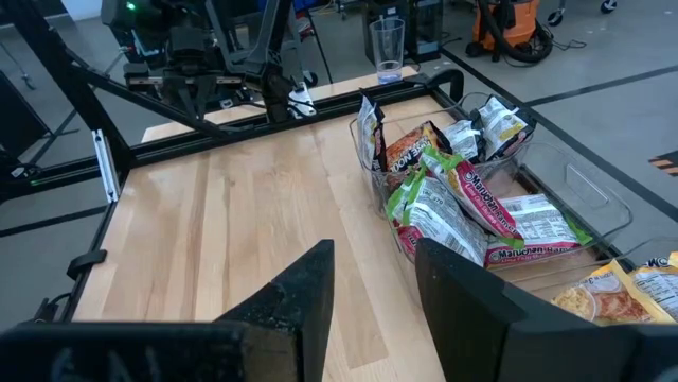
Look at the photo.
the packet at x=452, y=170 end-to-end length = 6.1 in
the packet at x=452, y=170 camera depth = 15.2 in
